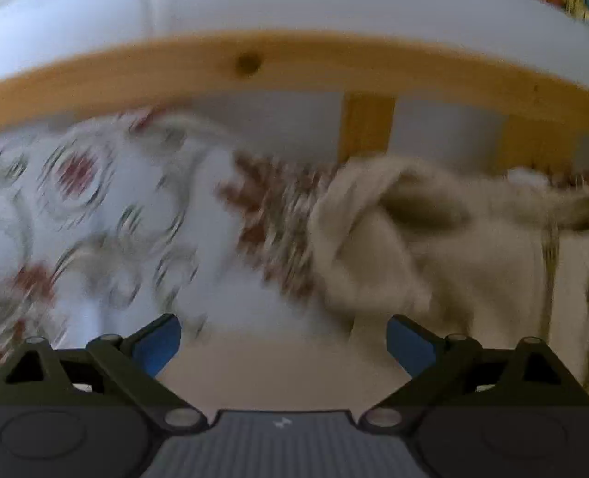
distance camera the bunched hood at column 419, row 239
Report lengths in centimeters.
The camera is 21.9 centimeters from the bunched hood at column 419, row 239.
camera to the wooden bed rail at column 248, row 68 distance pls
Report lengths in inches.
Looks like 10.5 inches.
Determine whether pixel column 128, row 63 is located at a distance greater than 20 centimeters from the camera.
yes
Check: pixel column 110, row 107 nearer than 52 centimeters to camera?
yes
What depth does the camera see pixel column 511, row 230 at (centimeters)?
Depth: 18.0 centimeters.
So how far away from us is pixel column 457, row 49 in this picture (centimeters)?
It's about 26.0 centimeters away.
